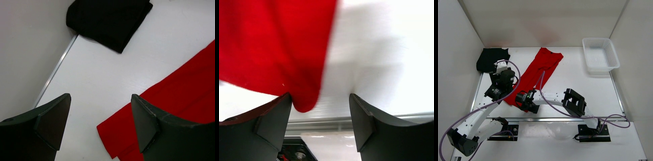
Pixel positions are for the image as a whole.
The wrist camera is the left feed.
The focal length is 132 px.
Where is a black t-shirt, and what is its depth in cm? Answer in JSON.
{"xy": [107, 20], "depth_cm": 43.4}
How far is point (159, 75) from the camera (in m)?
0.38
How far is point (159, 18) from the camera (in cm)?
44.3
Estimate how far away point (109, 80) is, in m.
0.41
